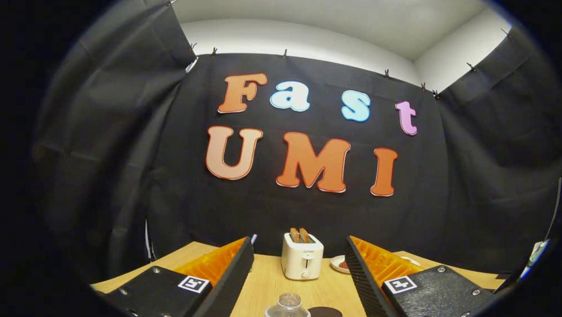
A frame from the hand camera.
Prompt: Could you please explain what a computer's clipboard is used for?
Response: A clipboard temporarily holds copied or cut content so that it can be pasted somewhere else.

Prompt: need distance the wooden table located at [268, 291] to the white toaster located at [301, 256]
[inches]
Response: approx. 6.5 inches

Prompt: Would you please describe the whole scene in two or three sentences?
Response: A wide-angle view shows a wooden table with a white toaster holding two slices of bread, with a clear object and a dark round item in front of it. Two dark gripper fingers with orange parts and square black-and-white markers reach in from the bottom of the view. Behind the table, black cloth hangs against pale walls, with colourful letters on it spelling "Fast UMI".

Prompt: In this picture, how far from the camera is the white toaster located at [301, 256]? [inches]
Response: approx. 18.9 inches

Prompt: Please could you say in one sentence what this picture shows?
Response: The picture shows a gripper reaching over a wooden table with a white toaster on it, in front of a black cloth backdrop with colourful letters spelling "Fast UMI".

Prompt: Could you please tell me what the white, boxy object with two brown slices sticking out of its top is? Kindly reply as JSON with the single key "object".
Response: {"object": "toaster"}

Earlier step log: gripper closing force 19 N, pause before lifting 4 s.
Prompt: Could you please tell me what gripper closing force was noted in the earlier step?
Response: The gripper closing force noted was 19 N.

